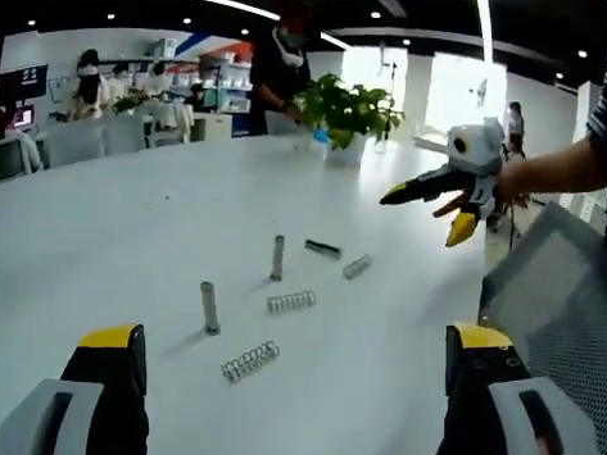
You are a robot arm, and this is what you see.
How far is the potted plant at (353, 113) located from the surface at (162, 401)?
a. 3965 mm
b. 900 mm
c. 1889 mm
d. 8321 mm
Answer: b
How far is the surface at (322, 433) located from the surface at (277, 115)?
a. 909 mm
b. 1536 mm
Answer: b
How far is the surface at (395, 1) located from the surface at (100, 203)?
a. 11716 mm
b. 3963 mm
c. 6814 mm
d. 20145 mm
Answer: b
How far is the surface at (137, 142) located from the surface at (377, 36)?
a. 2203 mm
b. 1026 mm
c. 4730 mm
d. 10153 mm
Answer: c
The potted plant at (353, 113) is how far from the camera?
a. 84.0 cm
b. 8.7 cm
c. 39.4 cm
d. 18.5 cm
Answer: a
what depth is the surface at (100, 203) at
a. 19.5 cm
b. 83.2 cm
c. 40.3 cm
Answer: c
